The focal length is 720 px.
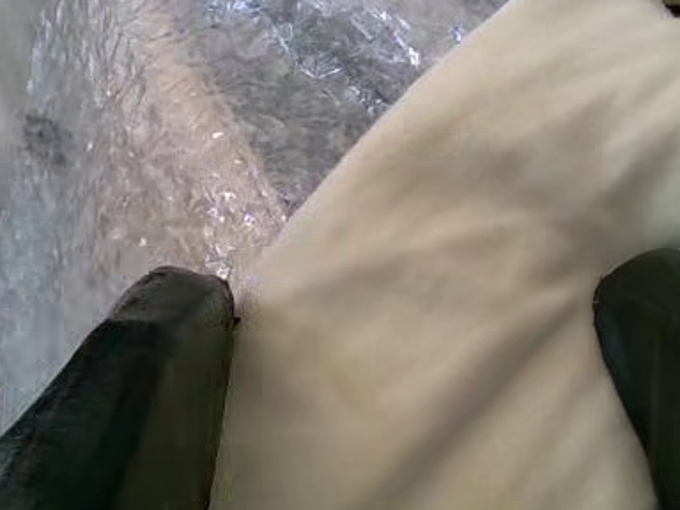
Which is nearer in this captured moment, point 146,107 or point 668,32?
point 668,32

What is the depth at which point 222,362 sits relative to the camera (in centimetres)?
9.5

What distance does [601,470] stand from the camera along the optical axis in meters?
0.087

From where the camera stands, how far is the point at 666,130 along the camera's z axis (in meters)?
0.099

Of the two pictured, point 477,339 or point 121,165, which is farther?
point 121,165

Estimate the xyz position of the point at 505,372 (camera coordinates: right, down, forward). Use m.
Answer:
(0.022, 0.015, 0.094)

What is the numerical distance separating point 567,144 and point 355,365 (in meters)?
0.043

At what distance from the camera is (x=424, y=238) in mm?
100

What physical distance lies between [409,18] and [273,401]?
0.234 feet

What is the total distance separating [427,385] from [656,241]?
0.038m

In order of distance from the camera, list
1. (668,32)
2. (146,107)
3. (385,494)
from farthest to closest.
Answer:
(146,107), (668,32), (385,494)

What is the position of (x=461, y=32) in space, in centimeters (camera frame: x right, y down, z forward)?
(2.1, -3.8, 12.2)

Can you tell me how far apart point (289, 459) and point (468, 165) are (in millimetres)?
47

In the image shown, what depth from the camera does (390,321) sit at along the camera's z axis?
97mm

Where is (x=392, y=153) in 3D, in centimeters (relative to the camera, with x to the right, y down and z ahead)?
(0.7, -1.4, 10.1)

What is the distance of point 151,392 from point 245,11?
0.091 metres

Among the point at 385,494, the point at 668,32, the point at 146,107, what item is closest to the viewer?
the point at 385,494

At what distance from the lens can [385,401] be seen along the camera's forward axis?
0.300 feet

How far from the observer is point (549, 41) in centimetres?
10.6

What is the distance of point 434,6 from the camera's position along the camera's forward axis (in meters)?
0.127

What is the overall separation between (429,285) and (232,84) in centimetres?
5.7

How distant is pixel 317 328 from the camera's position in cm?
9.7
